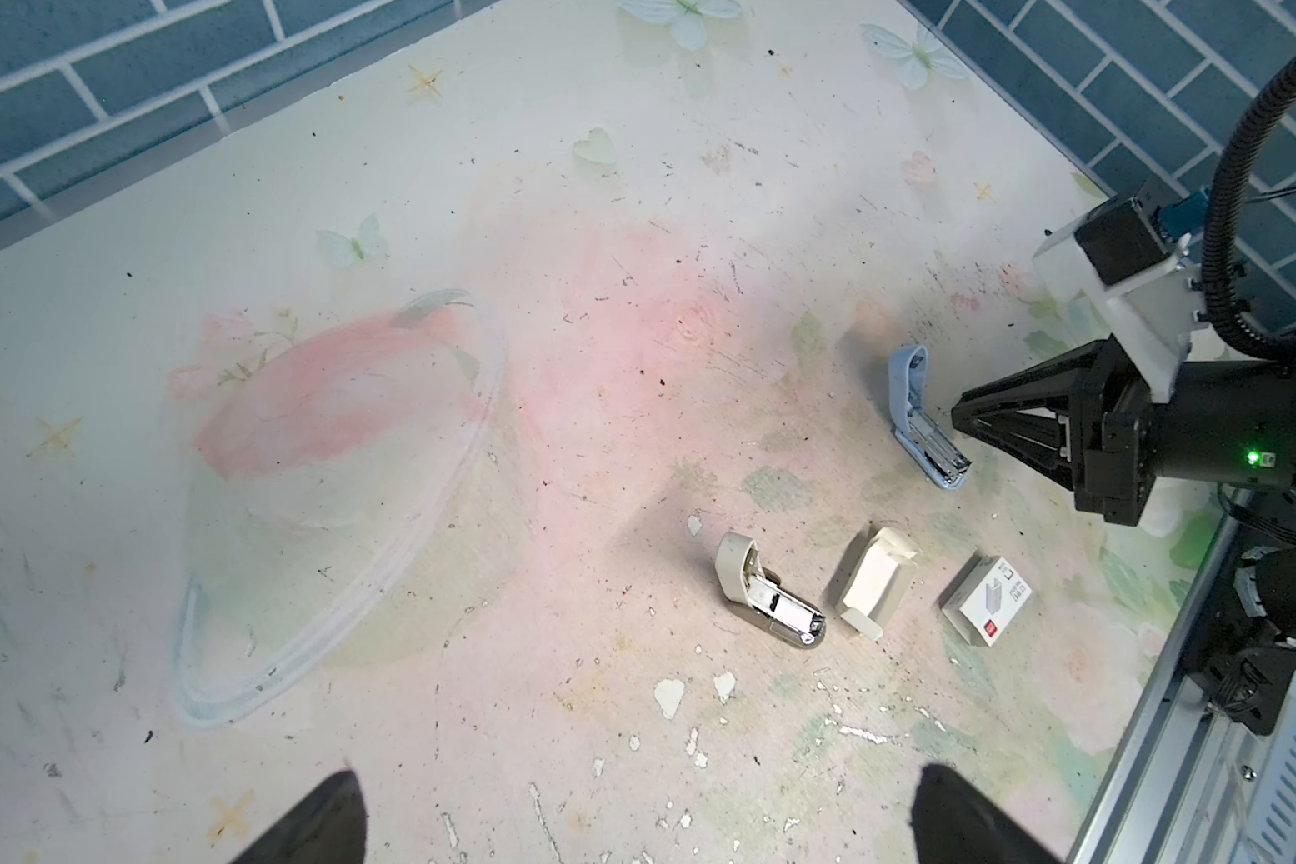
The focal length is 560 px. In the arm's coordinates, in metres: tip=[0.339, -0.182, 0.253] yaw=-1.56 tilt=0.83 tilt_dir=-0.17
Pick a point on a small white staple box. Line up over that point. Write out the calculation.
Small white staple box: pixel (987, 601)
Spot straight below the gripper: (547, 717)
Error right in the picture ≈ 0.288 m
Error up in the picture ≈ 0.064 m
Picture right, in the arm's axes = (cos(yaw), sin(yaw)) = (cos(-1.56), sin(-1.56)) = (0.011, -1.000)
Picture up, in the arm's axes = (-sin(yaw), cos(yaw)) = (1.000, 0.011)
Move = error right · picture right + error up · picture up = 0.288 · (0.011, -1.000) + 0.064 · (1.000, 0.011) = (0.067, -0.287) m
Target = tip + move = (0.339, -0.182) + (0.067, -0.287) = (0.406, -0.469) m
Length of the move = √(0.067² + (-0.287)²) = 0.295 m
Already lined up (within 0.02 m)? 0.295 ≥ 0.02, so no
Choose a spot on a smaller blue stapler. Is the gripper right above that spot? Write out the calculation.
Smaller blue stapler: pixel (943, 461)
Spot straight below the gripper: (547, 717)
Error right in the picture ≈ 0.276 m
Error up in the picture ≈ 0.156 m
Picture right, in the arm's axes = (cos(yaw), sin(yaw)) = (cos(-1.56), sin(-1.56)) = (0.011, -1.000)
Picture up, in the arm's axes = (-sin(yaw), cos(yaw)) = (1.000, 0.011)
Move = error right · picture right + error up · picture up = 0.276 · (0.011, -1.000) + 0.156 · (1.000, 0.011) = (0.159, -0.274) m
Target = tip + move = (0.339, -0.182) + (0.159, -0.274) = (0.498, -0.456) m
Length of the move = √(0.159² + (-0.274)²) = 0.317 m
Lined up (within 0.02 m)? 0.317 ≥ 0.02, so no
